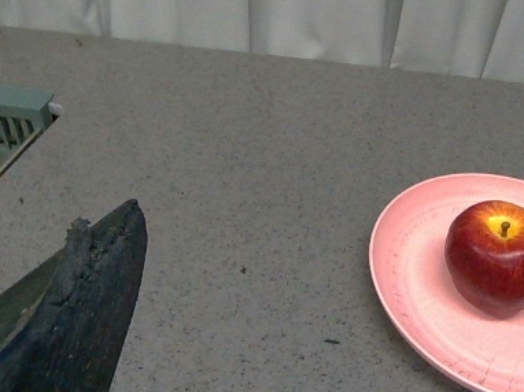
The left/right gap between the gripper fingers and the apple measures 11.9 cm right.
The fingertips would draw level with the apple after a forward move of 21.0 cm.
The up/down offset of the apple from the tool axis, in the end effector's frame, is 20.6 cm down.
